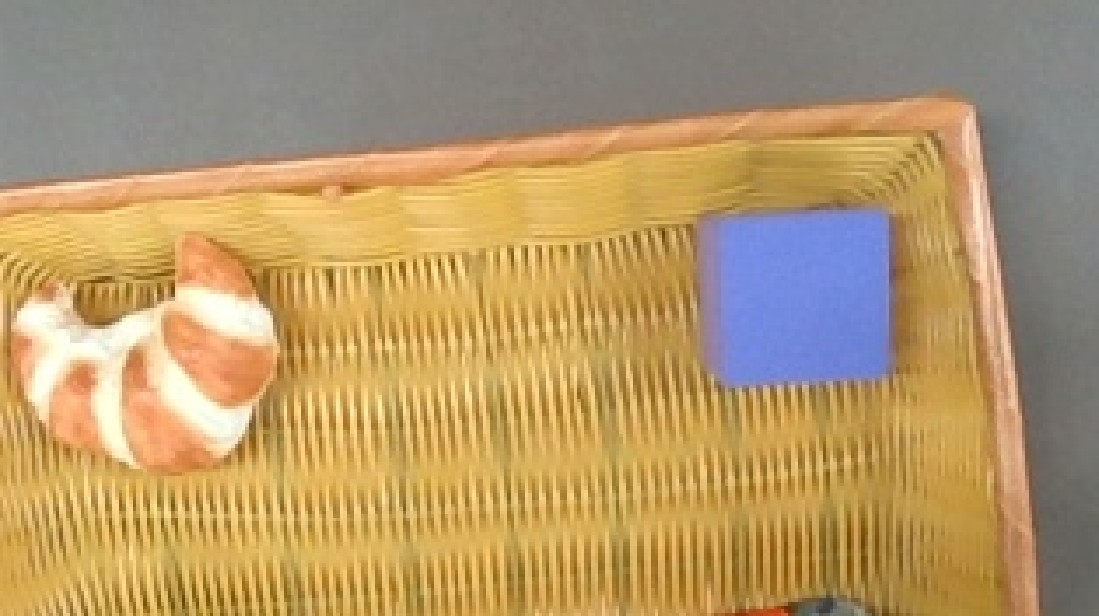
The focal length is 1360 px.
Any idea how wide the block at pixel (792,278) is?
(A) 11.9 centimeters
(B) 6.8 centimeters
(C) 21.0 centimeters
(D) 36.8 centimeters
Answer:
(B)
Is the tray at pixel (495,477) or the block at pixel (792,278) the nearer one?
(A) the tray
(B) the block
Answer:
(B)
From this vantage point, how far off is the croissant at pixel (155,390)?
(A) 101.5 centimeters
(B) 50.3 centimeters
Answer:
(B)
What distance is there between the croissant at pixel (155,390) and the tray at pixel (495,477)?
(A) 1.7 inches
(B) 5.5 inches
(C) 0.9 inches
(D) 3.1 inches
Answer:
(B)
